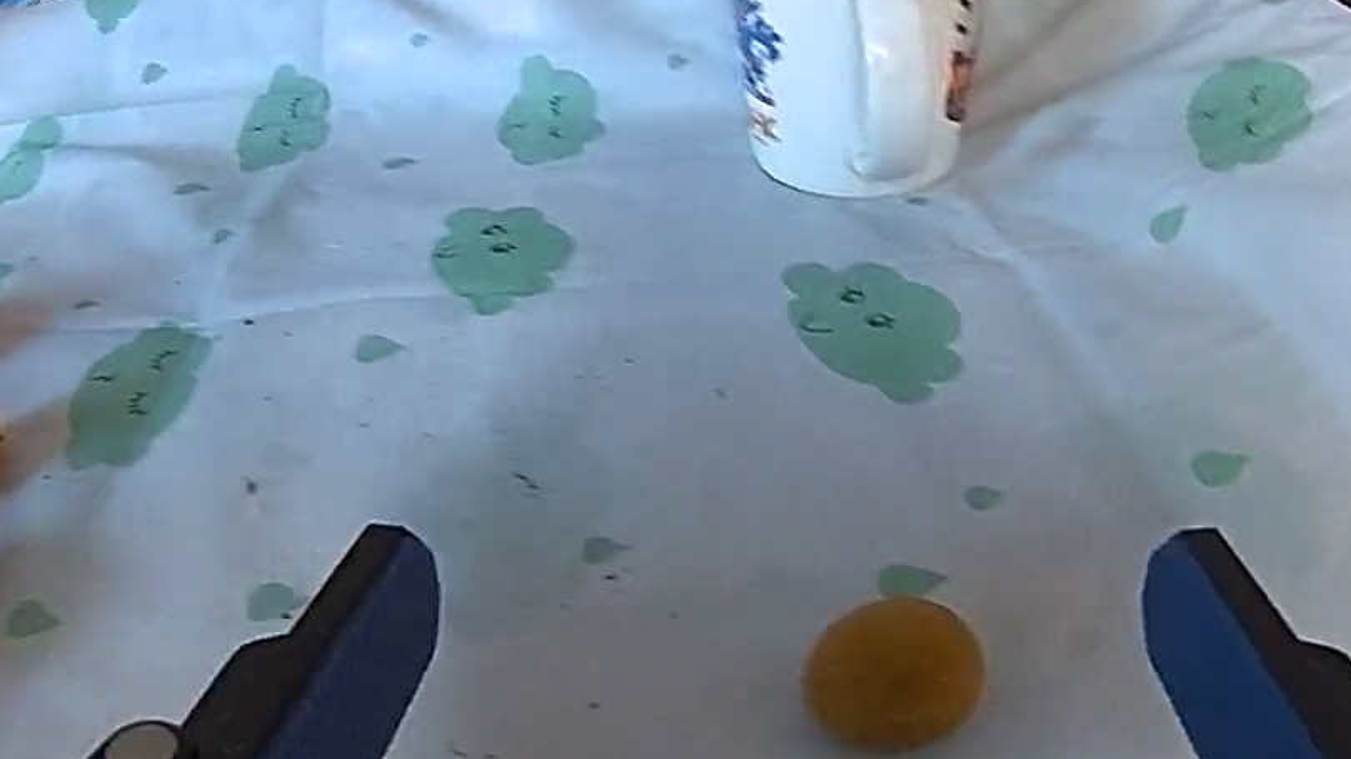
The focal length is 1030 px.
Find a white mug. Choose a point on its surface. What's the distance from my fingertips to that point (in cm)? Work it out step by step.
Where the fingertips would meet: pixel (794, 542), depth ≈ 12.9 cm
White mug: pixel (859, 47), depth ≈ 31.1 cm
Ahead = object depth - fingertip depth = 31.1 - 12.9 = 18.2 cm
Right of the fingertips ≈ 2.2 cm
Down from the fingertips ≈ -10.2 cm
Distance = √(ahead² + right² + down²) = √(18.2² + 2.2² + (-10.2)²) = 21.0 cm
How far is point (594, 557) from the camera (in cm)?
20.1
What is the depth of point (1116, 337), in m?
0.262
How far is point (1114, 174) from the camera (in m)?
0.322
